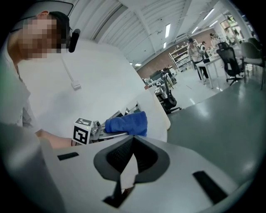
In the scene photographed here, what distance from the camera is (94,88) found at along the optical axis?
2.315 ft

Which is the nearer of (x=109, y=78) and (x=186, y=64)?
(x=109, y=78)

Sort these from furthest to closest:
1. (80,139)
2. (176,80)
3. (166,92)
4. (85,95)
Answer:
(176,80), (166,92), (85,95), (80,139)

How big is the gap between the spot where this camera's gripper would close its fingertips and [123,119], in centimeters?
13.3

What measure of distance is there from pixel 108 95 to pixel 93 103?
252mm

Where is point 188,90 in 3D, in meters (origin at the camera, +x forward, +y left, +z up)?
(1.896, -2.056, 0.550)

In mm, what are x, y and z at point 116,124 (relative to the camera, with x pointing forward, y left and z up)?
(222, 66, -70)

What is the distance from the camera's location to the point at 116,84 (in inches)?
41.74

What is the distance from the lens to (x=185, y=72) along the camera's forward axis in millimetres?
3471

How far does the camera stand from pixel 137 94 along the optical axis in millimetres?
1472

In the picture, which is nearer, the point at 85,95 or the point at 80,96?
the point at 80,96

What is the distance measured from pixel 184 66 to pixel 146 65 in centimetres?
320.1

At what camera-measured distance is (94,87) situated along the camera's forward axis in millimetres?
716

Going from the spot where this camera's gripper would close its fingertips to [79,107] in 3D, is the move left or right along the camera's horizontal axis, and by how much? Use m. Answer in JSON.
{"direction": "left", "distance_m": 0.540}

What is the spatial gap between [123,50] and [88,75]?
2.533m

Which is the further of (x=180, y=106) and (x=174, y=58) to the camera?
(x=174, y=58)

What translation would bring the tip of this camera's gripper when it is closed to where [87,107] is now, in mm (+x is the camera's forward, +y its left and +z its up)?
(468, 486, 35)

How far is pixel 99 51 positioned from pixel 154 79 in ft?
10.976

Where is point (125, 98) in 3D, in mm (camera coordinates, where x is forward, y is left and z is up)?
(1082, 159, 116)

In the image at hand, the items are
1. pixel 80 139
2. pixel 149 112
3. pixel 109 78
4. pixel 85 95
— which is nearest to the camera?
pixel 80 139

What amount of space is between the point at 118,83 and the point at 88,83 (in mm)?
537

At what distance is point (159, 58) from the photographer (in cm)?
436.0

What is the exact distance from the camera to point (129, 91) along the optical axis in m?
1.270

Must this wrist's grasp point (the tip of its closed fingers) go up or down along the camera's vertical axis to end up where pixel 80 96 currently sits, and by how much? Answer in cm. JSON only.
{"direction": "up", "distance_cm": 14.6}

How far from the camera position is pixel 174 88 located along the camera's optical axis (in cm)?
278.8

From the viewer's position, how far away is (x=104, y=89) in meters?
0.832

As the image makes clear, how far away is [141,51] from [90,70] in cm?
378.3
